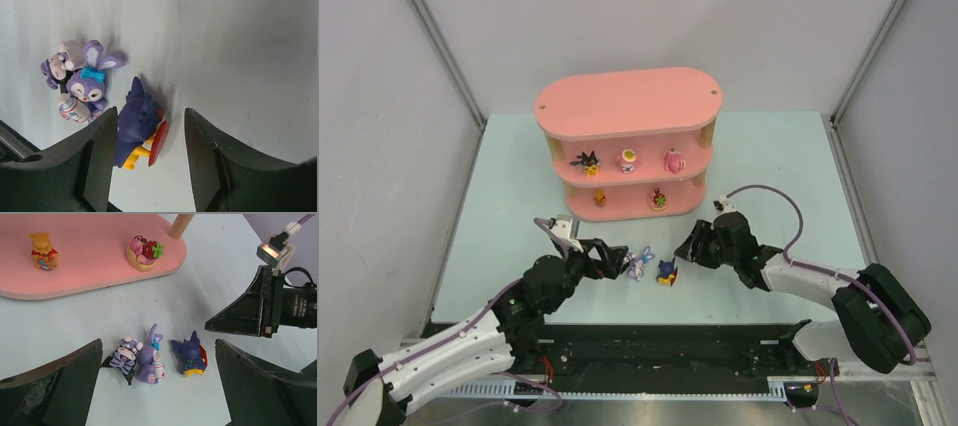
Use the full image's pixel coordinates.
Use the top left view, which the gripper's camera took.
Measured left/right from the fingertips, the dark blue toy at (x=138, y=128) sits 0.9 cm to the left.
The camera is separated from the dark blue toy at (x=138, y=128) by 18.1 cm.
